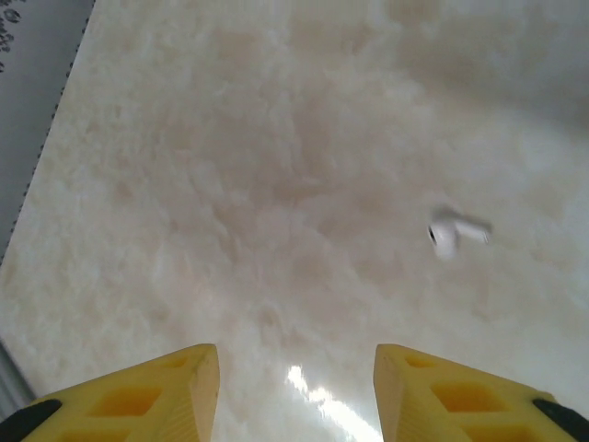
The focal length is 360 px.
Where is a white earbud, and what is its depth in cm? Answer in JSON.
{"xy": [448, 226], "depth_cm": 21.2}
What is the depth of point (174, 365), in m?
0.08
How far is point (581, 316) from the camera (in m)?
0.18
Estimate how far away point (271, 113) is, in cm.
28.1
